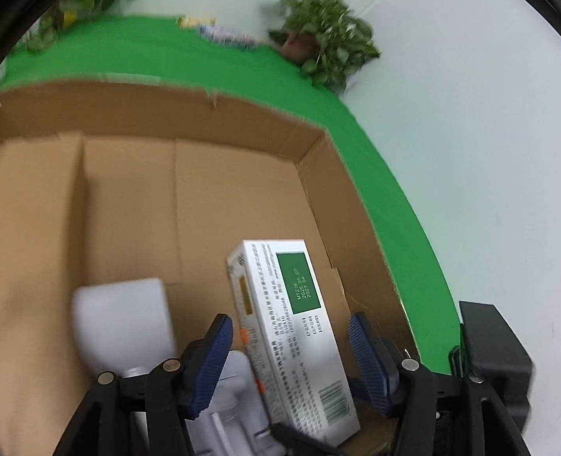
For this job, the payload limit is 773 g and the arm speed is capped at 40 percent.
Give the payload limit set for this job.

773 g

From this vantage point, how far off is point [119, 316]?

104 mm

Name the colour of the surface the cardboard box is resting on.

The surface under the cardboard box is green.

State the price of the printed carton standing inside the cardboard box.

I can't tell the carton's price from this photo.

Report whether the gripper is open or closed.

The gripper is open, with its two fingers apart.

